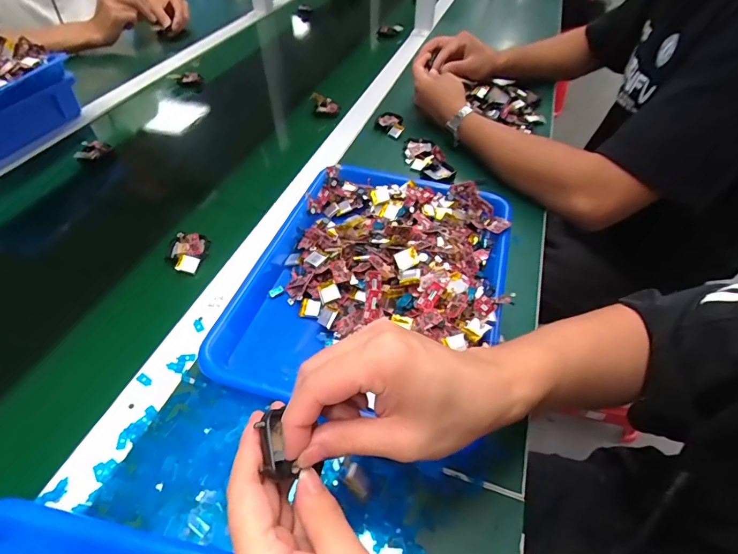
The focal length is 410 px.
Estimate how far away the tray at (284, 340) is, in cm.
43.3
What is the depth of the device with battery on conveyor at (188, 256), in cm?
47.4
